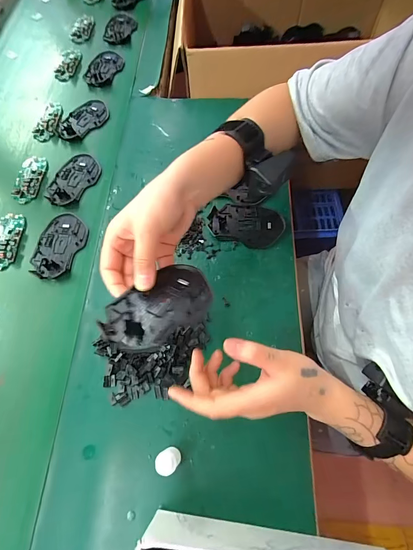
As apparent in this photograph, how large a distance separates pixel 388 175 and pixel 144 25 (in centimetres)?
81.6

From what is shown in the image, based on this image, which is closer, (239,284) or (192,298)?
(192,298)

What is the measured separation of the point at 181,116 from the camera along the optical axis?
58.7 cm

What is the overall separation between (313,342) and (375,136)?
31.8 centimetres

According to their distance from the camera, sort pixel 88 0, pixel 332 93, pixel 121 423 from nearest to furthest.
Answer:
pixel 332 93 → pixel 121 423 → pixel 88 0

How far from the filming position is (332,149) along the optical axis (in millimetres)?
374

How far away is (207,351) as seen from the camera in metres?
0.389

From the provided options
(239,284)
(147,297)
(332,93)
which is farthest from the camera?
(239,284)

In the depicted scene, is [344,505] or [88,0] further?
[344,505]

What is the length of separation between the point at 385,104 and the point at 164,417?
15.89 inches

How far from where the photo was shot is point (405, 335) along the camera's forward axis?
287 millimetres

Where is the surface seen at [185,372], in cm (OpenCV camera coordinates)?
(-2.7, 12.4, 37.5)

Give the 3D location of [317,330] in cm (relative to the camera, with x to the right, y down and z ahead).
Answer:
(18.6, 9.3, 49.7)

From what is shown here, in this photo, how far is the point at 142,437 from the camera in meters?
0.352

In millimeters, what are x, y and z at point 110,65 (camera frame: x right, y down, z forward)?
(-211, -463, 655)

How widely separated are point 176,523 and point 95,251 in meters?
0.356

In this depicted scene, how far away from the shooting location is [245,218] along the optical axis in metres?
0.469

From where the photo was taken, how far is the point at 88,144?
0.562 m

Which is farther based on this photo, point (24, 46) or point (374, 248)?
point (24, 46)

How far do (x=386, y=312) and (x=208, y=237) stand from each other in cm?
25.5

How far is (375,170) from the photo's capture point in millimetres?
317

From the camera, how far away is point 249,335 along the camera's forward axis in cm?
39.6

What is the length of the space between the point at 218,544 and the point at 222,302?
251mm
